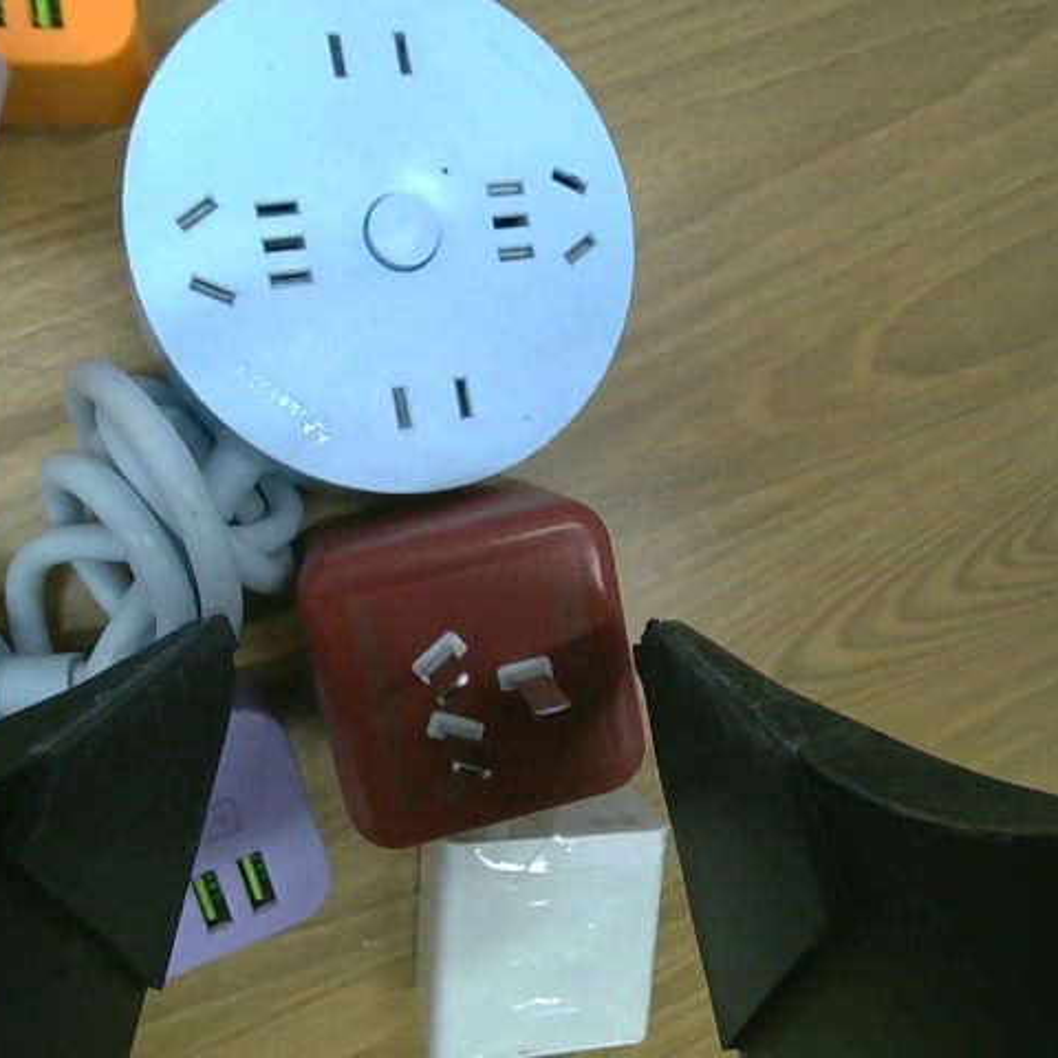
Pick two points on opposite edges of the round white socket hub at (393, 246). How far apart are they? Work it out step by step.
True size ≈ 9.9 cm
Endpoints: (126, 246), (633, 246)
Size in pixels = 633 − 126 = 507 px
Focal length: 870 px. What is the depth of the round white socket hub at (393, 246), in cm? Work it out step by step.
Distance = focal length × true size / size in pixels = 870 × 9.9 / 507 = 17.0 cm
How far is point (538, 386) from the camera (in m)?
0.176
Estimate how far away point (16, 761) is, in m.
0.085
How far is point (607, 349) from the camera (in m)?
0.179
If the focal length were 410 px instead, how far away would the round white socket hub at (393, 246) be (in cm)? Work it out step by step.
Distance = focal length × true size / size in pixels = 410 × 9.9 / 507 = 8.0 cm
